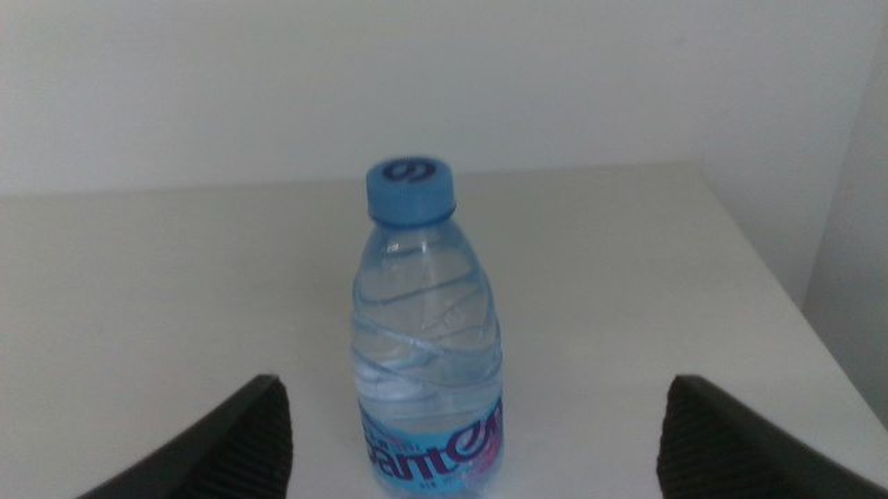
distance left right from fingers to the bottle near (422, 333)? (in m)
left 0.015 m
